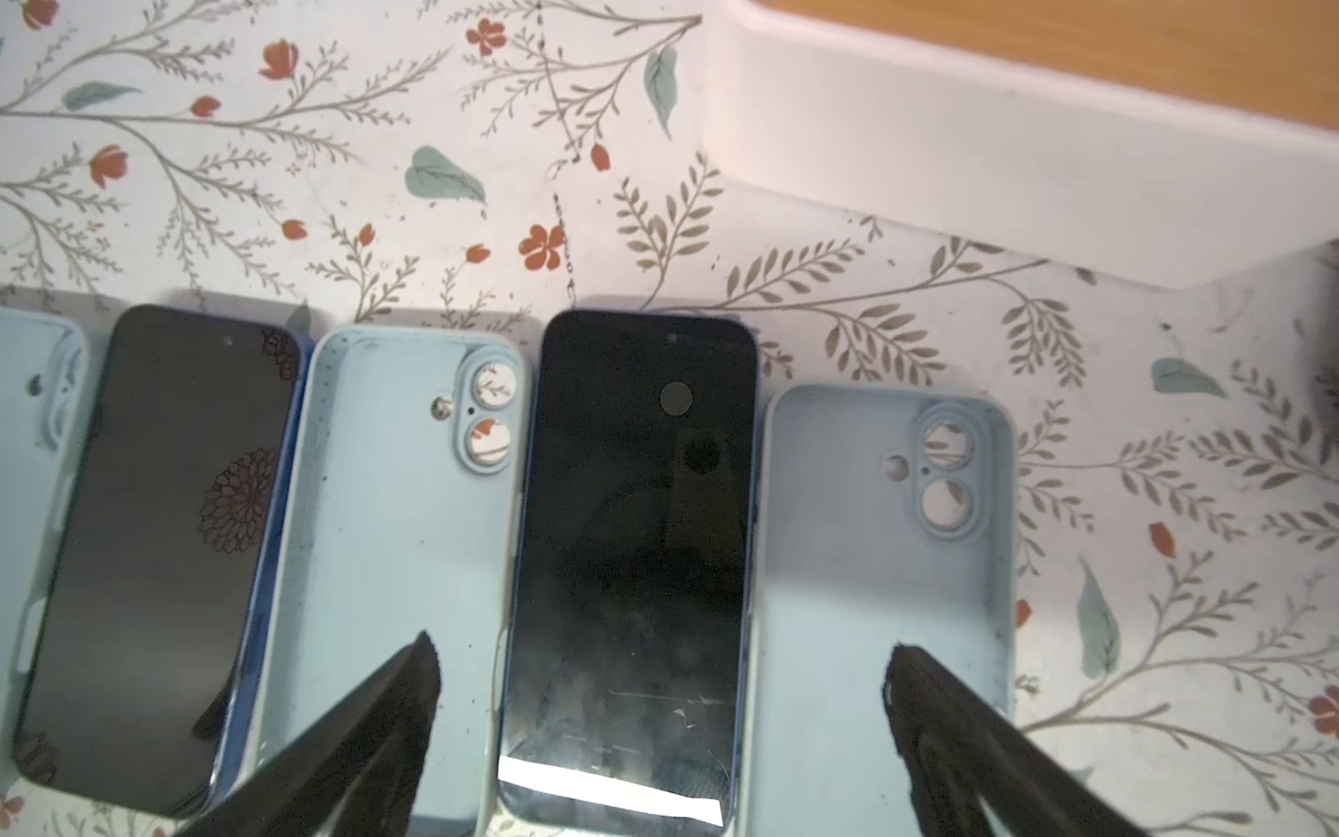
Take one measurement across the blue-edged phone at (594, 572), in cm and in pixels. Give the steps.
True size ≈ 8.1 cm
Edge pixels: (505, 567), (752, 581)
Size in the image = √((752 - 505)² + (581 - 567)²) = 247 px
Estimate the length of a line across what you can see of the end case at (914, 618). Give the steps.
True size ≈ 8.1 cm
Edge pixels: (752, 608), (1014, 625)
Size in the image = √((1014 - 752)² + (625 - 608)²) = 263 px
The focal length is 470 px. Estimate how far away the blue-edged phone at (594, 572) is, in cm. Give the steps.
Depth = focal length · true size / size in the image = 470 · 8.1 / 247 = 15.4 cm
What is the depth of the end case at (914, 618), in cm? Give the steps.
Depth = focal length · true size / size in the image = 470 · 8.1 / 263 = 14.5 cm
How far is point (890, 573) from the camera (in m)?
0.149
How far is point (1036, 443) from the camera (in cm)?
15.1
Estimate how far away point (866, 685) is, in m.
0.145
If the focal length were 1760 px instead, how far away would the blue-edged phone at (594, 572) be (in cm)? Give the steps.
Depth = focal length · true size / size in the image = 1760 · 8.1 / 247 = 57.7 cm
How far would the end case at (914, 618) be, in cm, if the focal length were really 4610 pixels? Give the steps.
Depth = focal length · true size / size in the image = 4610 · 8.1 / 263 = 142.0 cm
